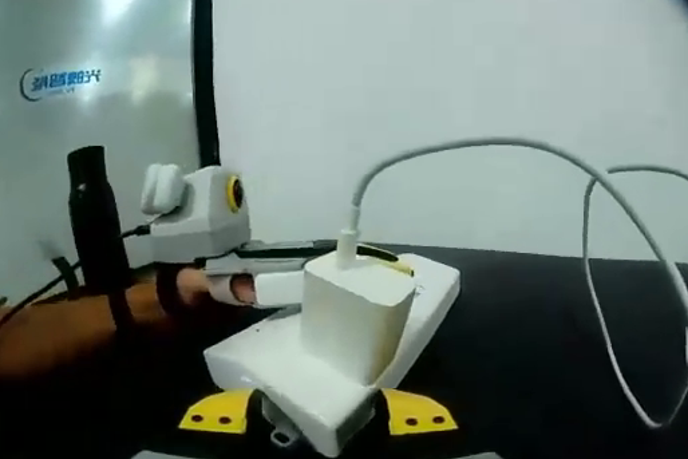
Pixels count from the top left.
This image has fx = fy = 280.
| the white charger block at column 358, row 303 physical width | 0.05 m |
